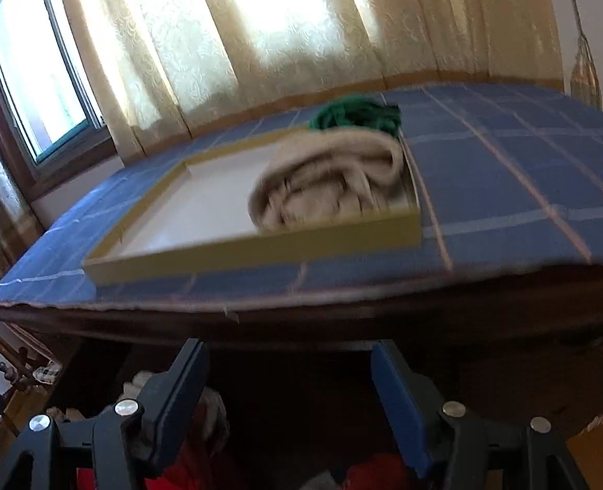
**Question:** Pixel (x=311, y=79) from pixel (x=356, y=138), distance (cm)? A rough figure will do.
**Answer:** 50 cm

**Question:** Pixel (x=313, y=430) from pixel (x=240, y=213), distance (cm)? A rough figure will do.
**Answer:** 22 cm

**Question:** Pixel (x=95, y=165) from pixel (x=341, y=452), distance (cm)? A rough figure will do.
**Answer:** 109 cm

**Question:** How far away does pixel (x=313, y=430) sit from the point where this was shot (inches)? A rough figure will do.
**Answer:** 10 in

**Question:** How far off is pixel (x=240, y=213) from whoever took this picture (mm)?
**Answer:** 309 mm

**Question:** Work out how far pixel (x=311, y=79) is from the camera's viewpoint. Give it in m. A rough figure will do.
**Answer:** 0.62 m

